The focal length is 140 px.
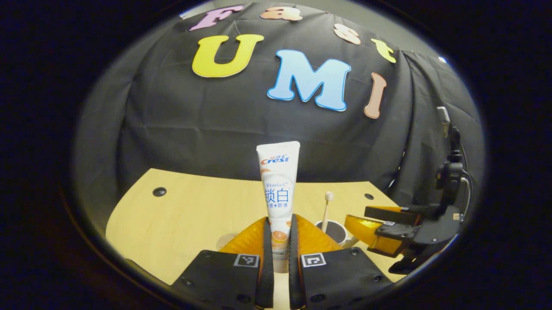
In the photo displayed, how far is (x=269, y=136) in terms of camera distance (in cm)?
68.4

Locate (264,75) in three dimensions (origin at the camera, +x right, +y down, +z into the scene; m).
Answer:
(-0.065, -0.453, 0.560)

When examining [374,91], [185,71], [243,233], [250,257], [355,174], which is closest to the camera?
[250,257]

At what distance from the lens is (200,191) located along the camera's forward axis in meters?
0.443

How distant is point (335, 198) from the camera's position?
54.3 centimetres

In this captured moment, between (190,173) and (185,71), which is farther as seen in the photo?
(190,173)

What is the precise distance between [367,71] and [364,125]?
1.371 ft

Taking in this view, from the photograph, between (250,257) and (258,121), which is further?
(258,121)

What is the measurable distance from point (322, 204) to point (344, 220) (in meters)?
0.120

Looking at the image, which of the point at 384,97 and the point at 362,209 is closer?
the point at 362,209

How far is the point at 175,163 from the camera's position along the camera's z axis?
2.059 feet

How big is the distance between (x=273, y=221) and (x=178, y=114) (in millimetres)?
727

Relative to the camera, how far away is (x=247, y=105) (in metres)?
0.605

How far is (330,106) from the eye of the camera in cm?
65.2

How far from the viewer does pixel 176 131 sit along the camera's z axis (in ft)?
1.855

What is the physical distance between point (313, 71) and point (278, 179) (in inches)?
28.70

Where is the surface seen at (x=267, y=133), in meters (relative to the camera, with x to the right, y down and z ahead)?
(-0.051, -0.137, 0.676)

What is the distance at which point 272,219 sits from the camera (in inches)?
4.53

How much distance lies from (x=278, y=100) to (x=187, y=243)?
72.8 centimetres

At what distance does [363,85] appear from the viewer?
597 millimetres

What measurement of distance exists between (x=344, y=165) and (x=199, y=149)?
2.822 ft

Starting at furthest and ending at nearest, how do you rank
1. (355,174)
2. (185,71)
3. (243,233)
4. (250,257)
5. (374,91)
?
(355,174), (374,91), (185,71), (243,233), (250,257)

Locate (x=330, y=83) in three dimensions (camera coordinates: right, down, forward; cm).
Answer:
(27.9, -45.3, 59.9)
